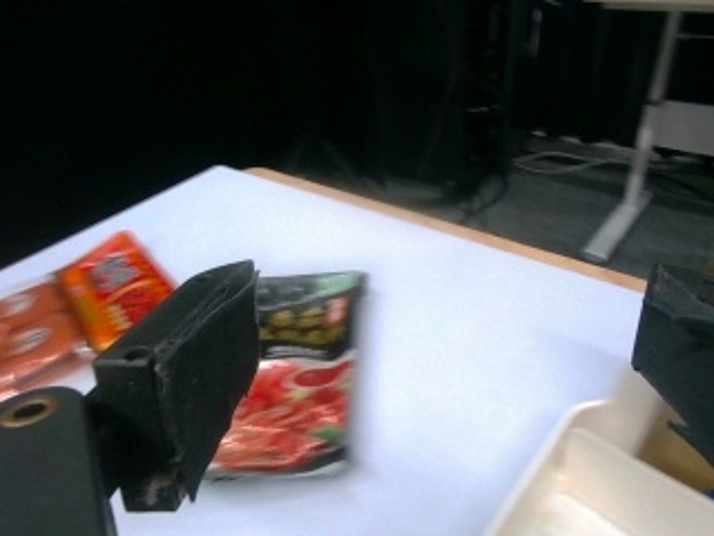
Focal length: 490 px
### How much further from the lens than the spot at pixel (x=639, y=485) is the spot at pixel (x=134, y=199), in meters? Use a full sentence.
The extra depth of the spot at pixel (x=134, y=199) over the spot at pixel (x=639, y=485) is 1.15 metres.

### Does the camera see the spot at pixel (x=172, y=119) at a greater distance than the spot at pixel (x=244, y=139)? Answer yes or no.
No

### Give me the range from the camera to the spot at pixel (x=123, y=159). (Unit: meters) Use a full sentence.
From where the picture was taken, the spot at pixel (x=123, y=159) is about 1.33 metres away.

